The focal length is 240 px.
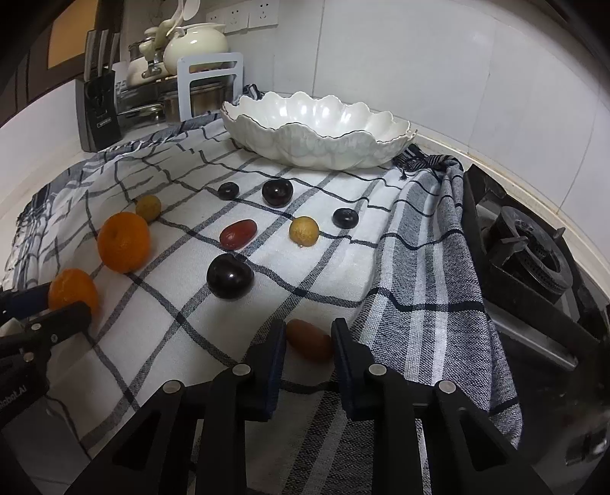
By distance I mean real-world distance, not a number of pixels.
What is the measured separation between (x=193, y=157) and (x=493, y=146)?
1.700ft

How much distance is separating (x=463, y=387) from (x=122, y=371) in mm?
199

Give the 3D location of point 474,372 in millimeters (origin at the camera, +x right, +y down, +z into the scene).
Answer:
(93, 63, 97)

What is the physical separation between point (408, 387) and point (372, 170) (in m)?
0.289

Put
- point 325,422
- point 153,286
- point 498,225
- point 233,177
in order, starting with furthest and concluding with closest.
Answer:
point 233,177
point 498,225
point 153,286
point 325,422

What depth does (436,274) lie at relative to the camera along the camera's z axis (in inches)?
5.79

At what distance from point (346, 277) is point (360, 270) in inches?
0.54

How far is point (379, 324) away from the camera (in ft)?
0.407

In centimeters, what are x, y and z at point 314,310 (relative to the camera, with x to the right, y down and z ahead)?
(0.3, 3.1, 14.4)

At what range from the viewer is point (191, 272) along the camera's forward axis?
0.155 meters

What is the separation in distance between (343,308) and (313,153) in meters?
0.167

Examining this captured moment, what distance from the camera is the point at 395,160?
1.056 feet

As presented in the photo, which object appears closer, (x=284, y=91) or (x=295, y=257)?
(x=295, y=257)

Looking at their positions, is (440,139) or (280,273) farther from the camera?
(440,139)

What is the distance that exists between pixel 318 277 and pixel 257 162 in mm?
197

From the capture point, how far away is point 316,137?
203 mm

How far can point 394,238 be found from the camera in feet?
0.584

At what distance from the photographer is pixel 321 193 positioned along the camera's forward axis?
24.0 cm

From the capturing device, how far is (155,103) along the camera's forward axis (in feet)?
1.322

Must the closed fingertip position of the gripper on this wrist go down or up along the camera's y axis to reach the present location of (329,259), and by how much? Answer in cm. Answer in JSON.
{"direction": "up", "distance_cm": 3.8}

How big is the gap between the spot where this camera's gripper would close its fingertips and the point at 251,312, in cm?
3.8

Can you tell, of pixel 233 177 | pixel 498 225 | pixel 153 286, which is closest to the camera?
pixel 153 286

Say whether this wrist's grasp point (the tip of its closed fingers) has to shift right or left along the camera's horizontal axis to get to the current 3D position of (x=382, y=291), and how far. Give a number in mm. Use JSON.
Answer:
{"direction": "right", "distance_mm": 44}

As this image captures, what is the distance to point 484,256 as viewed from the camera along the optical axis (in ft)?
0.409

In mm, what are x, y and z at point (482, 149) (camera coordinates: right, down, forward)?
(329, -214, 317)

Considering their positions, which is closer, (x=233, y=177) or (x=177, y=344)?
(x=177, y=344)

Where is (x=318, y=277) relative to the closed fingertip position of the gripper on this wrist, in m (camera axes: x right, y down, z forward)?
(0.006, -0.026, 0.034)
